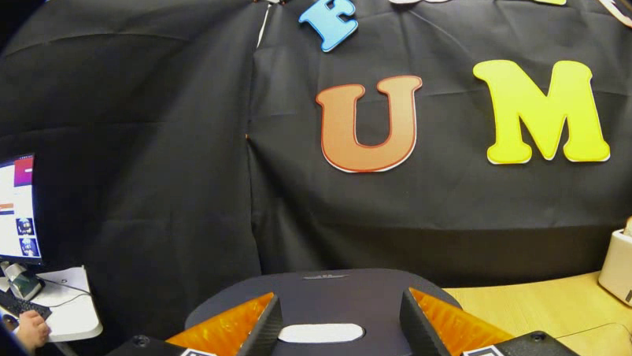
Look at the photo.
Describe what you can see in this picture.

A gripper with orange and black fingers faces a black cloth backdrop with colourful letters on it, with a pale wooden surface to the right and a screen and someone's hand at the left edge.

What is the true 3D distance from the worktop at (535,305) to the spot at pixel (484,47)? (in centimeters)

69.1 cm

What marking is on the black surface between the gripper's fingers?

A white rounded bar

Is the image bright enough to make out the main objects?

Yes, the scene is well lit and the main objects are easy to make out.

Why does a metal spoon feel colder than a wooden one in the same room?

Metal conducts heat away from your hand faster than wood does.

